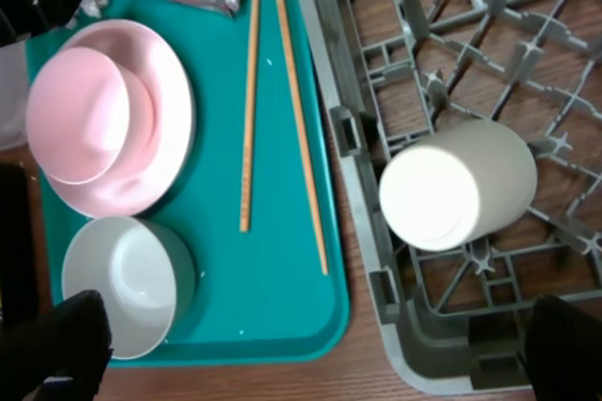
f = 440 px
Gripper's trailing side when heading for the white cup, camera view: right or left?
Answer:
left
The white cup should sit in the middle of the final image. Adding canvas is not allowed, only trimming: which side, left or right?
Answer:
left
